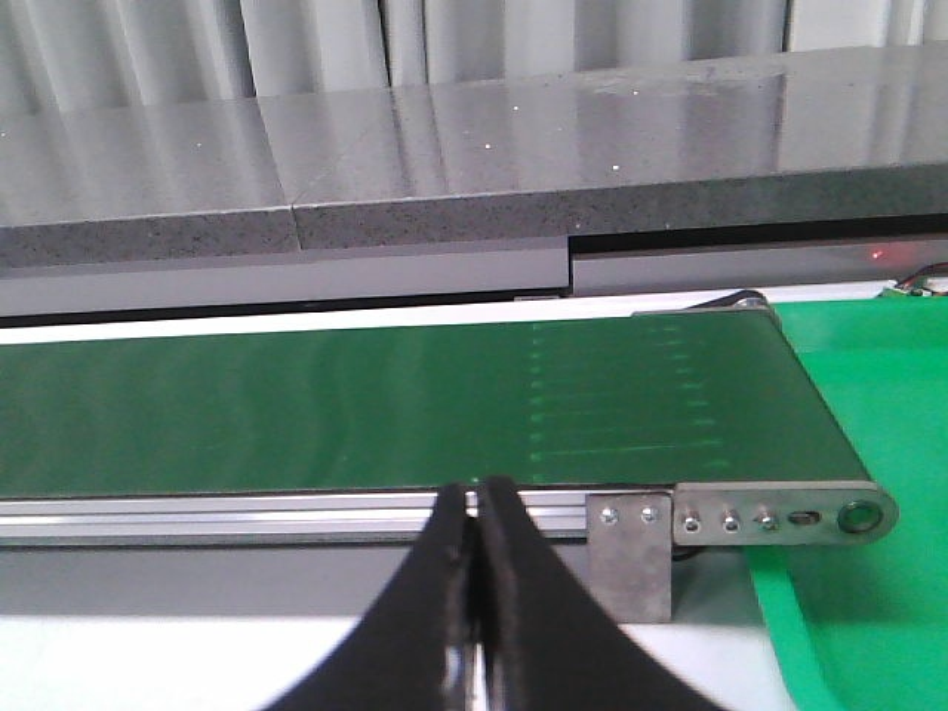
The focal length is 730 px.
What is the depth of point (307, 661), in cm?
31.7
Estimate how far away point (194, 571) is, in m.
0.371
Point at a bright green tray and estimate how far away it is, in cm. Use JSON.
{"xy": [856, 615], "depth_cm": 30.6}
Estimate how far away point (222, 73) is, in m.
1.166
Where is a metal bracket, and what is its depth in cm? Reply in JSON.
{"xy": [630, 522], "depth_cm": 29.4}
